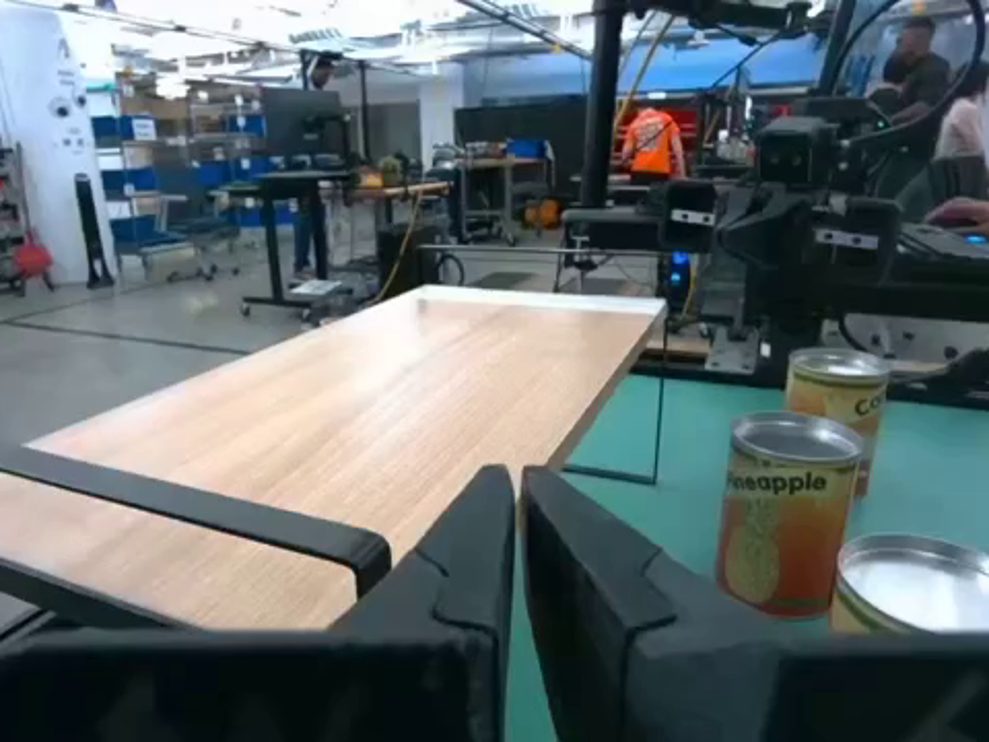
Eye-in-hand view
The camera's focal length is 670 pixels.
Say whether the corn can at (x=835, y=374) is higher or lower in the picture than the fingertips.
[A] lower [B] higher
B
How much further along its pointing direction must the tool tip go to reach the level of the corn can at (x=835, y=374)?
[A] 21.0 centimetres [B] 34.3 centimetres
B
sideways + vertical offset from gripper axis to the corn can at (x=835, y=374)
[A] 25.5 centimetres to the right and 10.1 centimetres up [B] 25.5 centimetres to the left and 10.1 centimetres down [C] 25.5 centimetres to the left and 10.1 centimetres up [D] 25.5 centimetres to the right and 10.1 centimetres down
D
